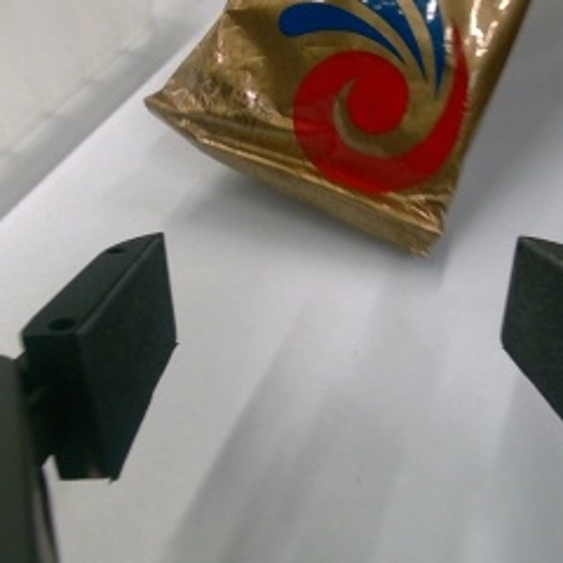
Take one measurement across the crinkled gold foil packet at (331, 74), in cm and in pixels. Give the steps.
True size ≈ 8.3 cm
Edges: (212, 30), (471, 127)
Size in pixels = √((471 - 212)² + (127 - 30)²) = 277 px
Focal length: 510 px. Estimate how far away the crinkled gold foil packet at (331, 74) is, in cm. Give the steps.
Depth = focal length · true size / size in pixels = 510 · 8.3 / 277 = 15.3 cm
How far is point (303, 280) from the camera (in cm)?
15.9
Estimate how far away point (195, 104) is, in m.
0.16
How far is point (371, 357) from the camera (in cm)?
14.3
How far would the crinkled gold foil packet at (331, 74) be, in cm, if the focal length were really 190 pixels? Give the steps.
Depth = focal length · true size / size in pixels = 190 · 8.3 / 277 = 5.7 cm
